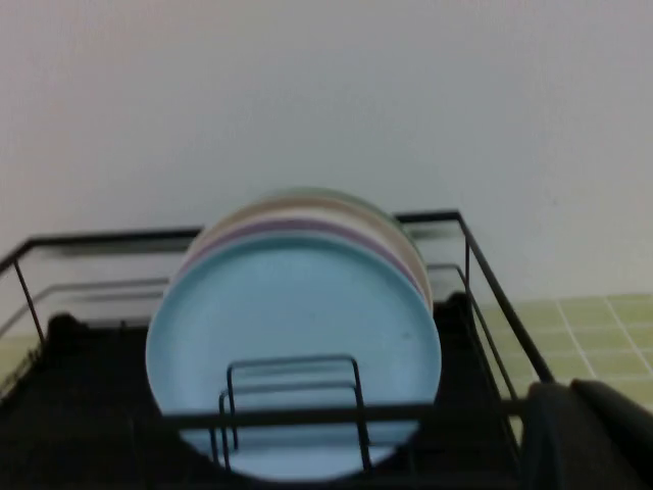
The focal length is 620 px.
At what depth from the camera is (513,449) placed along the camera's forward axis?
15.99 inches

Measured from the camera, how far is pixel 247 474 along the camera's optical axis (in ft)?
1.329

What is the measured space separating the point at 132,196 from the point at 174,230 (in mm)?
49

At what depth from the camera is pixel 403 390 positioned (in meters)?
0.393

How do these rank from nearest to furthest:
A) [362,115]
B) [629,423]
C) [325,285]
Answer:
[629,423], [325,285], [362,115]

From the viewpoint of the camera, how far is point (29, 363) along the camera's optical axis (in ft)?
1.853

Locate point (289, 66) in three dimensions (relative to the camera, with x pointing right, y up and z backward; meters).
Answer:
(-0.028, 0.153, -0.498)

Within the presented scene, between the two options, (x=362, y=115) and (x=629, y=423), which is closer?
(x=629, y=423)

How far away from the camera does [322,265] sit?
37.2cm

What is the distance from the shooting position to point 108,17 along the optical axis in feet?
1.593

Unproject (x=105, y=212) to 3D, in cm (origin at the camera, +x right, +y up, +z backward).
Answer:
(-20.3, 4.2, -57.5)

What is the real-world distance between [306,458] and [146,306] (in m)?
0.289

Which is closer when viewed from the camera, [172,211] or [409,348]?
[409,348]

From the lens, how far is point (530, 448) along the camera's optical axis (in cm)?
11.4

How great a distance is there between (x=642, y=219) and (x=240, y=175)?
36.2 centimetres

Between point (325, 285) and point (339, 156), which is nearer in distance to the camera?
point (325, 285)

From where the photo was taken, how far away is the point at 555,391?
10.8 centimetres

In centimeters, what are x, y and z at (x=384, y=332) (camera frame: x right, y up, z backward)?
(3.7, -4.7, -38.8)

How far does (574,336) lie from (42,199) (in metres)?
0.492

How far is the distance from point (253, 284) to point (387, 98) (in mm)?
219

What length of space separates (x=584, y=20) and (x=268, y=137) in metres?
0.264

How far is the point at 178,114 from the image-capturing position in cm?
52.4

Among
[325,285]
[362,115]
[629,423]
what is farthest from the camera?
[362,115]
